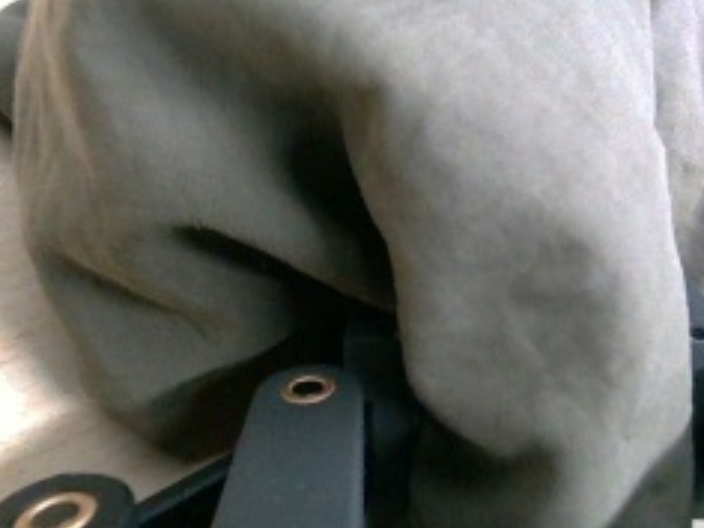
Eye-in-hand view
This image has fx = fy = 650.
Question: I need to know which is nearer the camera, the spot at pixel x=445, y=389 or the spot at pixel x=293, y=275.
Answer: the spot at pixel x=445, y=389

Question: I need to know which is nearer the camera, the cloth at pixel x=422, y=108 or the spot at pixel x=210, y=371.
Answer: the cloth at pixel x=422, y=108

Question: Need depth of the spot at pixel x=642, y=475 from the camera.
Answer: 65 millimeters

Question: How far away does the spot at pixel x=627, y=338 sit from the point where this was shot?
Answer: 62 millimeters

